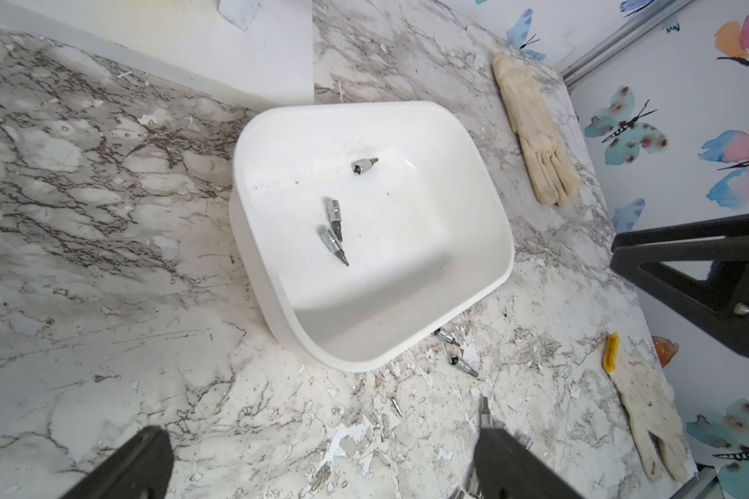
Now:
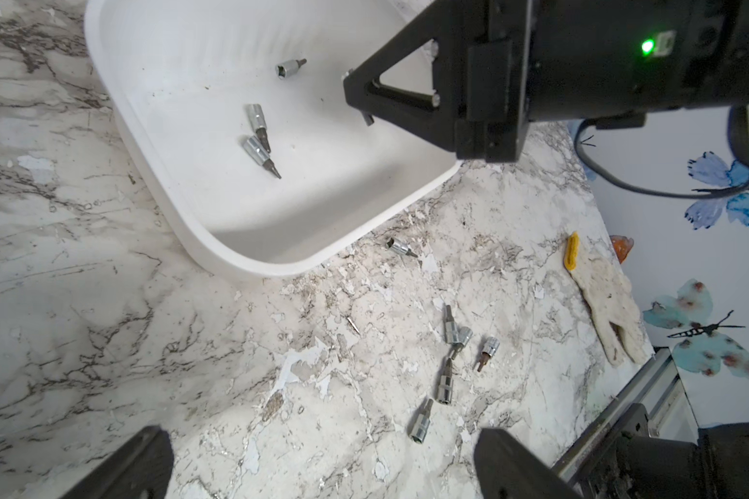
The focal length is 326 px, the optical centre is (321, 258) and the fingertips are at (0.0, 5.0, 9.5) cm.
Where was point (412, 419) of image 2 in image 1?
out of view
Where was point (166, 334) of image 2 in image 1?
[243, 398]
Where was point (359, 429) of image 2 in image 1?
out of view
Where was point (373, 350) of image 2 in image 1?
[412, 433]
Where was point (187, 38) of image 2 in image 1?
[291, 149]
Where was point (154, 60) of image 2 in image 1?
[262, 163]
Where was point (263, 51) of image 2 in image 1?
[345, 153]
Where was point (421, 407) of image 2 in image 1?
[452, 497]
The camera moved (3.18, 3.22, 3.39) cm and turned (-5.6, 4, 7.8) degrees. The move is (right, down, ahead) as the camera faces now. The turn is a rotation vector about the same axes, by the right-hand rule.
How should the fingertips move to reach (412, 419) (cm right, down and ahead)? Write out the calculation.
Same point in image 1: out of view, so can't triangulate
Depth ~ 25.6 cm
Right of the camera ~ 7.2 cm
Down from the camera ~ 11.9 cm
From the fingertips = (right, down, depth) - fingertips = (7.2, 11.9, 25.6) - (0.0, 5.0, 9.5) = (7.2, 6.9, 16.1) cm
Between the fingers? no
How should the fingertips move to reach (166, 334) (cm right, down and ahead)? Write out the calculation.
Same point in image 1: (243, 398)
Lens distortion: small
Corrected for the turn = (243, 398) rotated by (5.6, -4, -7.8) degrees = (239, 374)
Disparity in x = 239 - 166 = 73 px
Pixels from centre = 239 - 321 = -82 px
Depth = (focal length * move right - pixels from centre * move ahead) / disparity = (326 * 3.18 - (-82) * 3.39) / 73 = (1036.68 - (-277.98)) / 73 = 1314.66 / 73 = 18.0 cm
Right of the camera ~ -8.6 cm
Down from the camera ~ 4.0 cm
From the fingertips = (right, down, depth) - fingertips = (-8.6, 4.0, 18.0) - (0.0, 5.0, 9.5) = (-8.6, -1.0, 8.5) cm
Between the fingers? no
